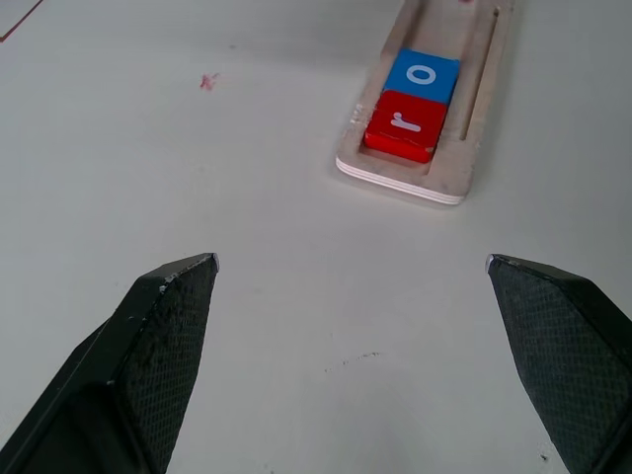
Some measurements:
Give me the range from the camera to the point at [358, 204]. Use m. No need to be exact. 0.17 m.
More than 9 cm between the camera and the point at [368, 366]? Yep.
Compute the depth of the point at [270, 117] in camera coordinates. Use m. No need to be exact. 0.19 m.
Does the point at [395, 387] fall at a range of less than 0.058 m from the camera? Nope.
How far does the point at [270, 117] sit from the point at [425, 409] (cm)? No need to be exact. 14 cm.
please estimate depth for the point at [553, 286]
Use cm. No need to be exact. 7 cm.
